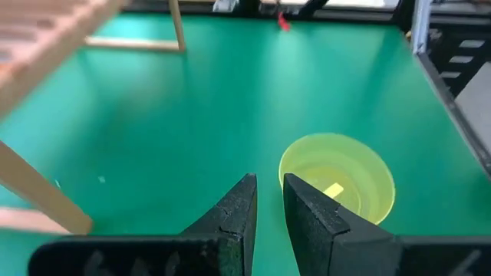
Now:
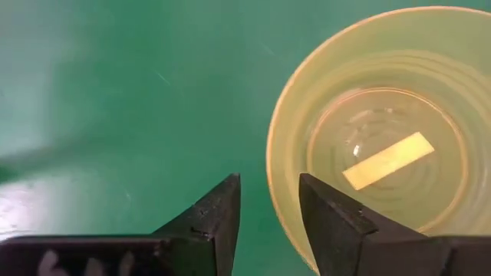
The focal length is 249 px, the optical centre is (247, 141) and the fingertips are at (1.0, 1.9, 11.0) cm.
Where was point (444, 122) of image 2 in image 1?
[346, 179]
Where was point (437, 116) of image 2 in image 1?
[343, 177]
